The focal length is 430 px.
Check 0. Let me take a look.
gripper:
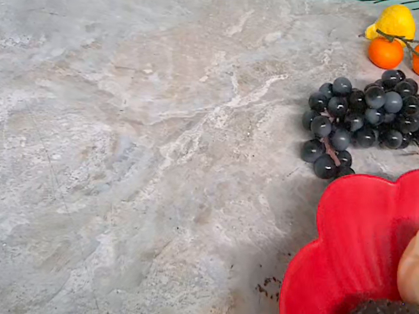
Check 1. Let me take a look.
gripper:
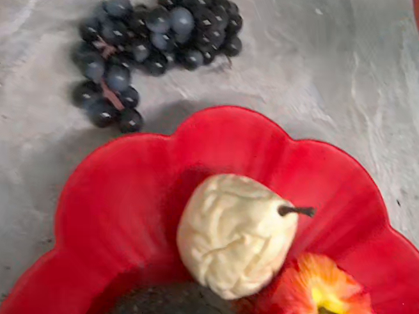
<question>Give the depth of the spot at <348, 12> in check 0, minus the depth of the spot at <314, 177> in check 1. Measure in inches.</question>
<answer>10.9 inches</answer>
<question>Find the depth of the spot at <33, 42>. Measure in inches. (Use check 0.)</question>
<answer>~16.5 inches</answer>
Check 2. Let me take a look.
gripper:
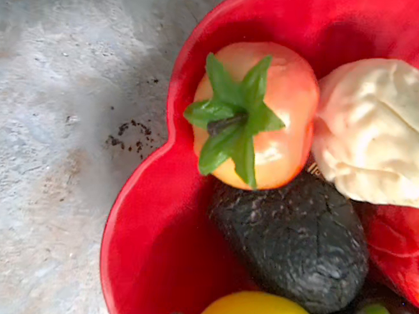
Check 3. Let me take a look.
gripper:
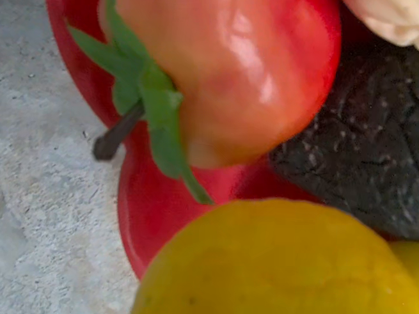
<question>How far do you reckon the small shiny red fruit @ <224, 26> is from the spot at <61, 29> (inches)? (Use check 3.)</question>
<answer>~1.9 inches</answer>
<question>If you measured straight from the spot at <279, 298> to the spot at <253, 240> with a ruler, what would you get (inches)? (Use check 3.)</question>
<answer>~0.4 inches</answer>
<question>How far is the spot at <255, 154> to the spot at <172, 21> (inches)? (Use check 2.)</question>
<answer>~3.6 inches</answer>
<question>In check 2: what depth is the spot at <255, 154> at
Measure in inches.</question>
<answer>~6.4 inches</answer>
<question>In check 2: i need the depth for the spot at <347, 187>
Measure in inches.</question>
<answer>~7.7 inches</answer>
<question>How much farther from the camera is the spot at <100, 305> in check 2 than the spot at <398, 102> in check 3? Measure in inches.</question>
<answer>5.3 inches</answer>
